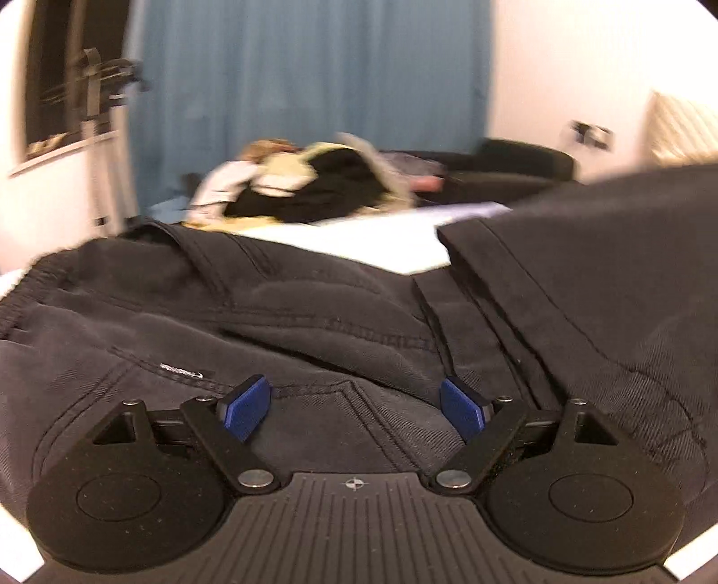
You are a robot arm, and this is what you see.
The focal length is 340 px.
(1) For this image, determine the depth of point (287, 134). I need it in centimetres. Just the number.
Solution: 113.3
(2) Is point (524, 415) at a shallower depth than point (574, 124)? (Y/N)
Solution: Y.
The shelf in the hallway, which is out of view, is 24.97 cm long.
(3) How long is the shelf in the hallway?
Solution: 24.97 cm
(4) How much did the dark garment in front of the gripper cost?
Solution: The photo doesn't show what the garment cost, so I can't tell.
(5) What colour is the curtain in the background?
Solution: Blue
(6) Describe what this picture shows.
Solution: A gripper faces a crumpled dark garment lying on a white surface, with a heap of clothes, a curtain and a stand in the background.
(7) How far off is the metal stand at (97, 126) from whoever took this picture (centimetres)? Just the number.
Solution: 91.1
